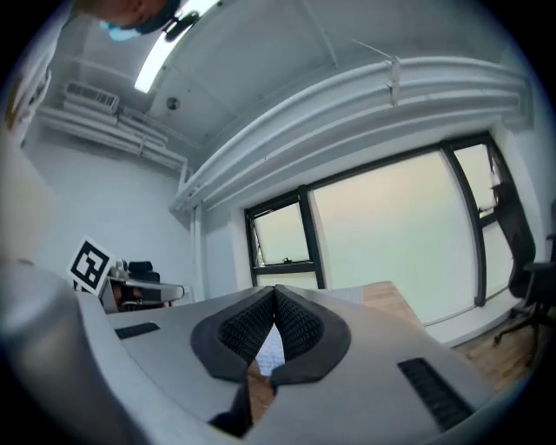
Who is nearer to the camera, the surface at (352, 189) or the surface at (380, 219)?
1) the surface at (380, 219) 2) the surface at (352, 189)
1
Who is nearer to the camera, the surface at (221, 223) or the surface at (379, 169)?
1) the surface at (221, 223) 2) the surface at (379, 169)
2
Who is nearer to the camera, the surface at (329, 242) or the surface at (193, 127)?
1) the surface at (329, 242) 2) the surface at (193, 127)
1
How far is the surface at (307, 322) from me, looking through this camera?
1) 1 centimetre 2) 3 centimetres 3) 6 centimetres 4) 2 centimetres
3
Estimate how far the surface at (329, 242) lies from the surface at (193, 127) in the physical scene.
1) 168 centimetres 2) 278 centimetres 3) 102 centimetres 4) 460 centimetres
2
